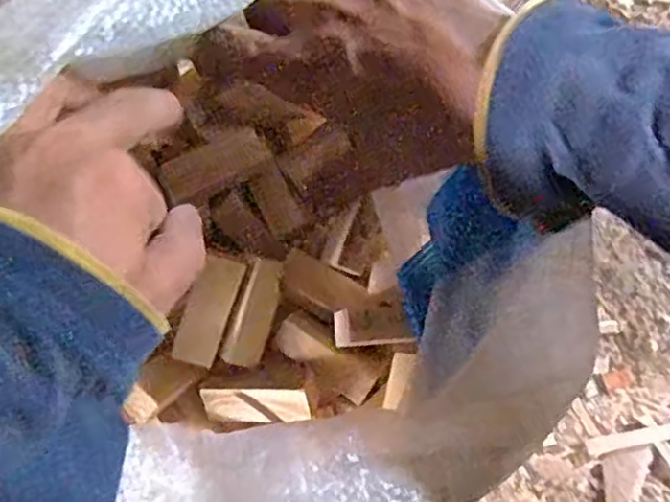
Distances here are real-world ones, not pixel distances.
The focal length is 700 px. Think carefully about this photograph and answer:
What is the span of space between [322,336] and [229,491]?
100 millimetres

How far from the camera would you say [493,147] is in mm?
248

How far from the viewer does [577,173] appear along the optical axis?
9.53 inches

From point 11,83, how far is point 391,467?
0.617 ft

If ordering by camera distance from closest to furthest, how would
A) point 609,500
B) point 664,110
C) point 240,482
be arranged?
point 664,110 < point 240,482 < point 609,500

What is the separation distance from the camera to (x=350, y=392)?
33.5 centimetres

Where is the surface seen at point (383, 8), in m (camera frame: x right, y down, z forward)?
(0.019, -0.096, 0.276)

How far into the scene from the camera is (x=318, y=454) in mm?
262

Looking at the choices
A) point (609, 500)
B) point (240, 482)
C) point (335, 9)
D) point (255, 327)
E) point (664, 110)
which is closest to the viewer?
point (664, 110)

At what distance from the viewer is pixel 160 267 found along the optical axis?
25.5 cm

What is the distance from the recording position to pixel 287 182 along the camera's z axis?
0.360 meters

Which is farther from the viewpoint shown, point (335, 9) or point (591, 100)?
point (335, 9)

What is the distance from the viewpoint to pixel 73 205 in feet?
0.704

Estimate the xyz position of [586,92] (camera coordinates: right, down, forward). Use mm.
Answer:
(84, -53, 235)

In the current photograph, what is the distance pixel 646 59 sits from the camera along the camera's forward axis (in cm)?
23.8

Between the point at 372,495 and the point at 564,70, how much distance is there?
0.165 metres

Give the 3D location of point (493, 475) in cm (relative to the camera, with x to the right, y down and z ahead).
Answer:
(5.9, 8.4, 26.2)

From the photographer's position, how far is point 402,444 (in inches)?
10.49

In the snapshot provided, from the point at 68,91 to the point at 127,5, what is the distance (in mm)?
40

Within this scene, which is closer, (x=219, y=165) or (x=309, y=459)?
(x=309, y=459)

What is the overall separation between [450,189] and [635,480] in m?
0.306

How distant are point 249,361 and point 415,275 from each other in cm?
8.8

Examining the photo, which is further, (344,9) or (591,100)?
(344,9)
